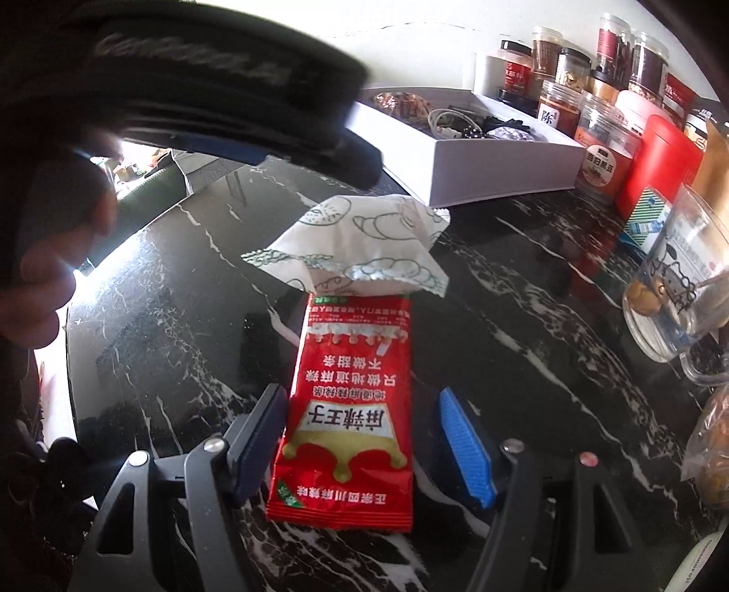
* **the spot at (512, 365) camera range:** 13.5 cm
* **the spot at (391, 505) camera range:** 8.8 cm
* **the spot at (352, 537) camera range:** 9.2 cm
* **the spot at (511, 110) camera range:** 27.8 cm
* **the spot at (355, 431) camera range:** 10.6 cm
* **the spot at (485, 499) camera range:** 6.0 cm
